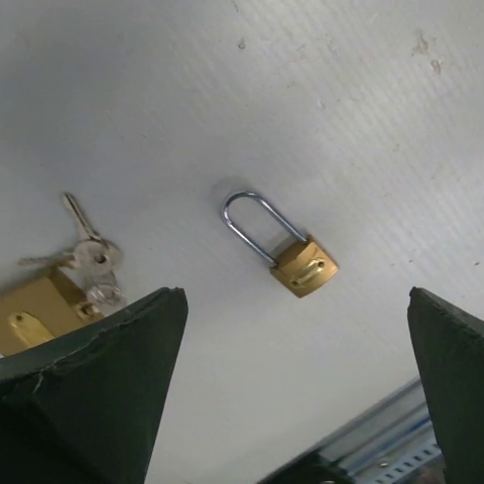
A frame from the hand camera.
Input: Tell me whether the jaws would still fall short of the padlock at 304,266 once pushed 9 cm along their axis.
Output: no
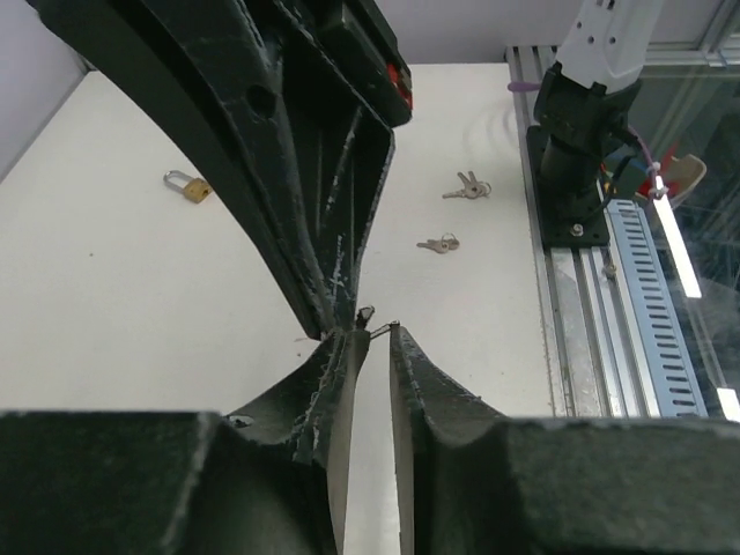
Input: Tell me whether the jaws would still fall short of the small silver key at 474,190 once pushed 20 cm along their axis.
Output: yes
